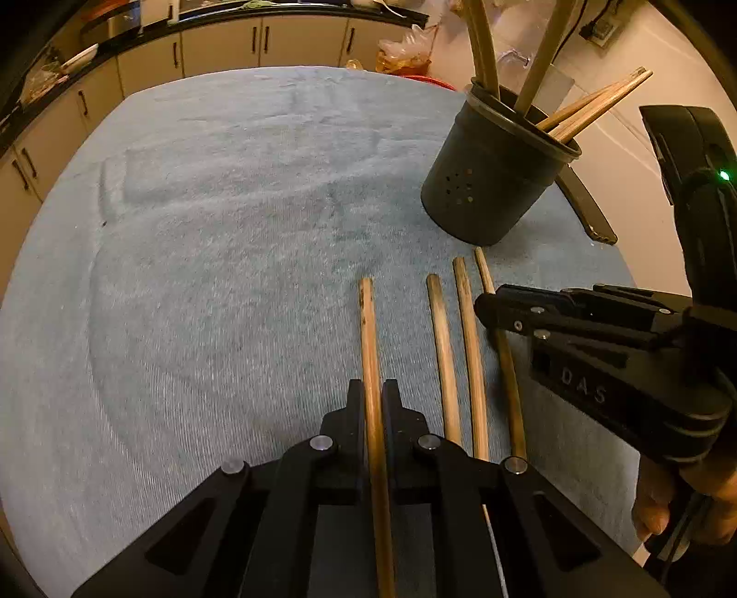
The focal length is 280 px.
<question>how far away is the blue towel located at (207, 276) from the camera in this shot</question>
<answer>13.2 centimetres</answer>
<question>Looking at this photo, what's the depth of the spot at (209, 331)?</question>
<answer>12.1 centimetres</answer>
<question>how far apart the spot at (282, 99) and the spot at (224, 244)</question>
<answer>21.0 centimetres</answer>
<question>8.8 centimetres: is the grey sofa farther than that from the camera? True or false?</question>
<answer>I can't tell, because I don't see any grey sofa.</answer>
<question>Give a pixel on the dark holder cup, and its distance along the optical axis in centimeters.</question>
<answer>(488, 180), 13.8 centimetres</answer>
